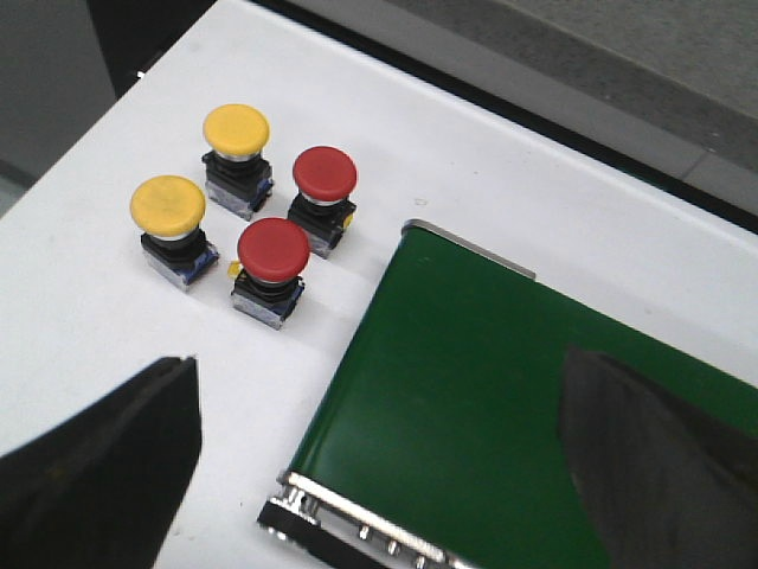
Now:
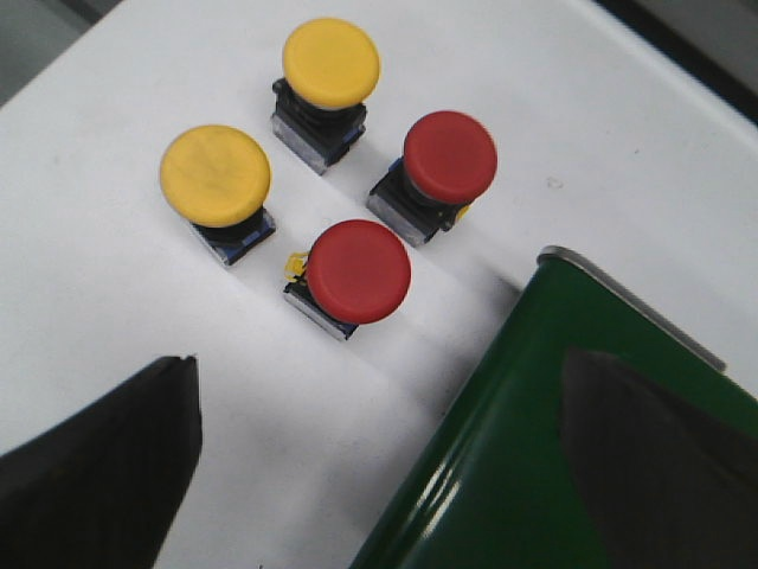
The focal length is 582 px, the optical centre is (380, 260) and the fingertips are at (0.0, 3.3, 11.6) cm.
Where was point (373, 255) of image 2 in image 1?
[280, 234]
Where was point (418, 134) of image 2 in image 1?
[301, 162]
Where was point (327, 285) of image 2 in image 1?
[252, 258]
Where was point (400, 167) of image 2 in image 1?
[299, 195]
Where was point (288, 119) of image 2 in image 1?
[216, 179]
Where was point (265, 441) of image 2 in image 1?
[233, 411]
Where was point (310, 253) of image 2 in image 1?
[239, 242]
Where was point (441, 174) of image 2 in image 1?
[319, 182]
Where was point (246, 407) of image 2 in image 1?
[214, 388]
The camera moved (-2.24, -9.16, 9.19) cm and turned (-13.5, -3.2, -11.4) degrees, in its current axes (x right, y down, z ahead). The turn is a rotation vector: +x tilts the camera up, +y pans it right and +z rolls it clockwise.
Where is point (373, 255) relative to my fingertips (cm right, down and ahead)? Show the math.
In image 1: (280, 234)
Lens distortion: small
Without the rotation = (280, 234) rotated by (13.5, 3.2, 11.4) degrees = (331, 77)
Shift in y = 77 - 255 = -178 px
Pixels from centre = 77 - 260 = -183 px
Depth = (focal length * move down - pixels from centre * move ahead) / shift = (582 * (-9.16) - (-183) * 9.19) / (-178) = (-5331.12 - (-1681.77)) / (-178) = -3649.35 / (-178) = 20.5 cm
Right of the camera = (x - centre x) * depth / focal length = (373 - 380) * 20.5 / 582 = -0.2 cm
Down from the camera = (y - centre y) * depth / focal length = (255 - 260) * 20.5 / 582 = -0.2 cm
Offset = (right, down, depth) - fingertips = (-0.2, -0.2, 20.5) - (0.0, 3.3, 11.6) = (-0.2, -3.5, 8.9) cm
Would closing now pinch that exact spot? no
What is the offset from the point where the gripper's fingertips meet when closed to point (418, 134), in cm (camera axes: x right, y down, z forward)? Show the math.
In image 1: (301, 162)
Lens distortion: small
Without the rotation = (301, 162) rotated by (13.5, 3.2, 11.4) degrees = (366, 2)
Shift in y = 2 - 134 = -132 px
Pixels from centre = 2 - 260 = -258 px
Depth = (focal length * move down - pixels from centre * move ahead) / shift = (582 * (-9.16) - (-258) * 9.19) / (-132) = (-5331.12 - (-2371.02)) / (-132) = -2960.1 / (-132) = 22.4 cm
Right of the camera = (x - centre x) * depth / focal length = (418 - 380) * 22.4 / 582 = 1.5 cm
Down from the camera = (y - centre y) * depth / focal length = (134 - 260) * 22.4 / 582 = -4.8 cm
Offset = (right, down, depth) - fingertips = (1.5, -4.8, 22.4) - (0.0, 3.3, 11.6) = (1.5, -8.1, 10.8) cm
Would closing now pinch that exact spot? no
